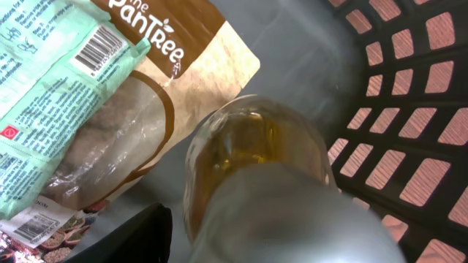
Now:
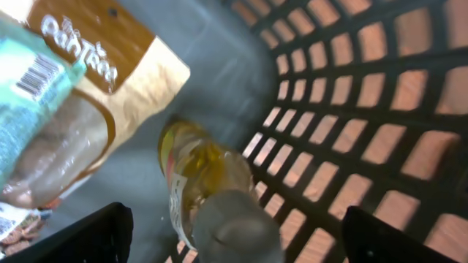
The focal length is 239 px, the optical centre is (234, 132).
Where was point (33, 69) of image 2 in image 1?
[95, 41]
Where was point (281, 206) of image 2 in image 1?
[405, 234]
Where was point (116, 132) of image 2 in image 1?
[175, 127]
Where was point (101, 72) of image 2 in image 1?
[165, 52]
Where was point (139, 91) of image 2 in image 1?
[204, 79]
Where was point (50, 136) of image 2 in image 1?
[104, 125]
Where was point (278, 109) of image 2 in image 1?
[367, 110]
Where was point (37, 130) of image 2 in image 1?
[92, 111]
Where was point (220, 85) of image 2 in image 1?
[293, 80]
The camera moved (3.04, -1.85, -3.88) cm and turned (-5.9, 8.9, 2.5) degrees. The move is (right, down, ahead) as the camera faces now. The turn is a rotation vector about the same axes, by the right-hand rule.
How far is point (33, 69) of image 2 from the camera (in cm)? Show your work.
Same point in image 1: (95, 41)
Lens distortion: small
Corrected for the turn = (95, 41) rotated by (5.9, -8.9, -2.5) degrees = (26, 7)
Shift in y = 7 - 69 = -62 px
Pixels from centre = 7 - 132 = -125 px
Depth = (focal length * move down - pixels from centre * move ahead) / shift = (239 * (-1.85) - (-125) * (-3.88)) / (-62) = (-442.15 - 485) / (-62) = -927.15 / (-62) = 15.0 cm
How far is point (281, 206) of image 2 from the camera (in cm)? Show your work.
Same point in image 1: (405, 234)
Lens distortion: small
Corrected for the turn = (405, 234) rotated by (5.9, -8.9, -2.5) degrees = (353, 193)
Shift in x = 353 - 281 = 72 px
Pixels from centre = 353 - 234 = 119 px
Depth = (focal length * move right - pixels from centre * move ahead) / shift = (239 * 3.04 - 119 * (-3.88)) / 72 = (726.56 - (-461.72)) / 72 = 1188.28 / 72 = 16.5 cm
